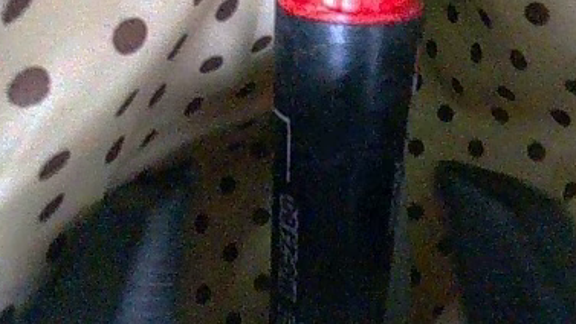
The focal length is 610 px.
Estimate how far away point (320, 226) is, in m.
0.095
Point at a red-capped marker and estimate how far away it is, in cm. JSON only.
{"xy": [335, 211], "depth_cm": 9.4}
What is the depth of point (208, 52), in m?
0.093
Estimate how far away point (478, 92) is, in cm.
12.0
